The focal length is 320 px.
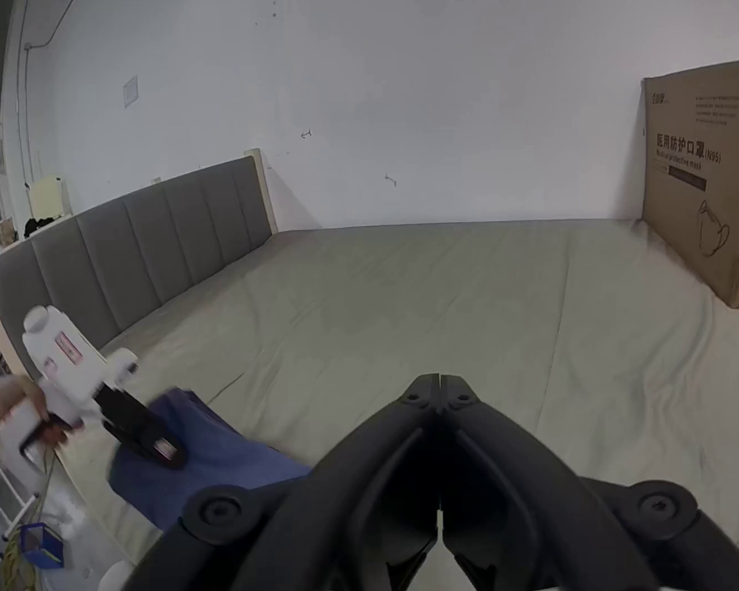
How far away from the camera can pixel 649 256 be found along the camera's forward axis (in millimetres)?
582

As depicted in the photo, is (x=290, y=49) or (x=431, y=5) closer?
(x=431, y=5)

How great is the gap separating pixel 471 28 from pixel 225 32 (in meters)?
1.102

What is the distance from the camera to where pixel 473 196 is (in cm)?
101.7

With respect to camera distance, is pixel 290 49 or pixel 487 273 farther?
pixel 290 49

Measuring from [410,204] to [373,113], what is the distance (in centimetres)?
36.4

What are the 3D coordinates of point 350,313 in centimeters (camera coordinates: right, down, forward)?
(-4.1, 3.8, 66.8)

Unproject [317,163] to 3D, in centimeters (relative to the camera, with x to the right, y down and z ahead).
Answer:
(-22.3, -51.0, 118.7)

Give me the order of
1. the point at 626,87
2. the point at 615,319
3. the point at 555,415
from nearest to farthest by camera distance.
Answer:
the point at 555,415
the point at 615,319
the point at 626,87

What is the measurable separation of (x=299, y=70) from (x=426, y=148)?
0.602 meters

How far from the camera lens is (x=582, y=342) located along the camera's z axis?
43.0cm

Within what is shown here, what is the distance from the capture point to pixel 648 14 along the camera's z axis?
0.433 metres

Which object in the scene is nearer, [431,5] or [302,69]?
[431,5]

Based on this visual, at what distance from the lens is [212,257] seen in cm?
108.0

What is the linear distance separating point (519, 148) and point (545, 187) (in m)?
0.163

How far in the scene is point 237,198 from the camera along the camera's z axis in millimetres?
1170

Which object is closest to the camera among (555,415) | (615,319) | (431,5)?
(555,415)

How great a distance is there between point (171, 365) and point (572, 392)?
730 mm

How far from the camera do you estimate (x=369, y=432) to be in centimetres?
8.2

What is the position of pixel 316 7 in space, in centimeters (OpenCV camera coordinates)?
(-26.6, -104.8, 85.7)

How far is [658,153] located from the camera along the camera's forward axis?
1.964ft

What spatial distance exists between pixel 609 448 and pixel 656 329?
0.885 feet

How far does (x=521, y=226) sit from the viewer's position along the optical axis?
3.022ft
